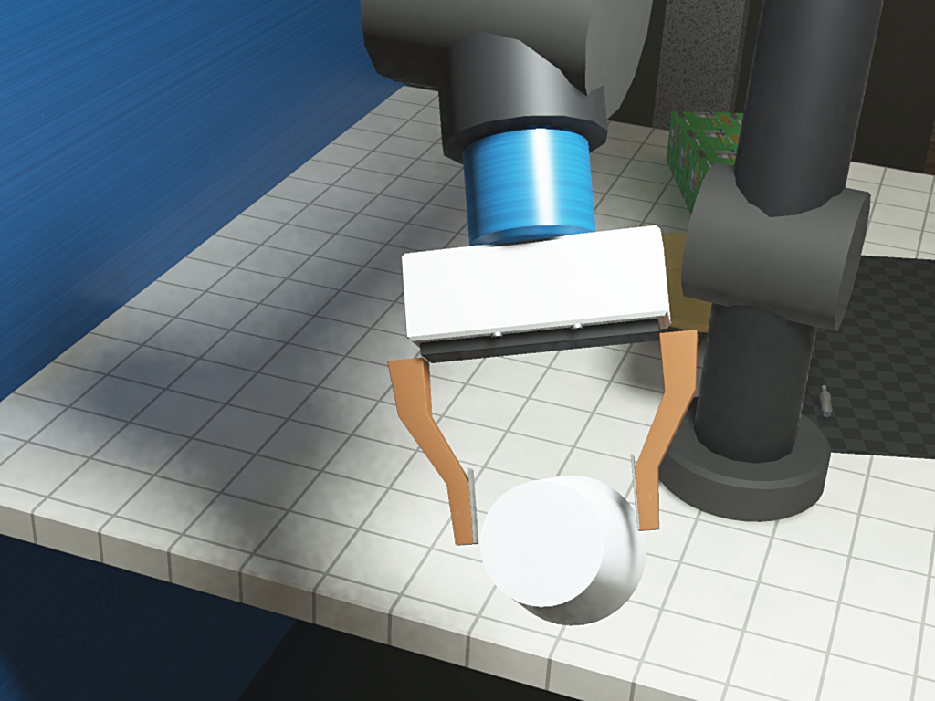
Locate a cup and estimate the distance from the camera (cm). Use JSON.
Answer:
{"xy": [564, 549], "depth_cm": 55.2}

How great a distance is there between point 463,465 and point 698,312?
1.072ft

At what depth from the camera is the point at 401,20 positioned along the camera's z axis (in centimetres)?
62.5

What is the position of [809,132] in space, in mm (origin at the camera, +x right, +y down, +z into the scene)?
(216, -138, 917)

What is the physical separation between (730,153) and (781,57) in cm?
58.0

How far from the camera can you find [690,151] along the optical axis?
1.492 metres

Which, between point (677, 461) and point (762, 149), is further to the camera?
point (677, 461)

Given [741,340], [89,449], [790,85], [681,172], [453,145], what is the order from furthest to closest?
[681,172], [89,449], [741,340], [790,85], [453,145]

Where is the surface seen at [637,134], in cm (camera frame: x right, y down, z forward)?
(19.8, -25.1, 168.2)

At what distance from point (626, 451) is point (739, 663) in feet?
0.781

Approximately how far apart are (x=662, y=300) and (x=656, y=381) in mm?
599

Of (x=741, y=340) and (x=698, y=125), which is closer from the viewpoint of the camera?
(x=741, y=340)

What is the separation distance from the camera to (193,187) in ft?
4.384

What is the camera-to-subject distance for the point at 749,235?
37.13 inches

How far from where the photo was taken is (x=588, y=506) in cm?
55.3

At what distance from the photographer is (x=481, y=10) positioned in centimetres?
60.8

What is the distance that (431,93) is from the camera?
177.1 cm

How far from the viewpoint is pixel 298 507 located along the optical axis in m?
1.016
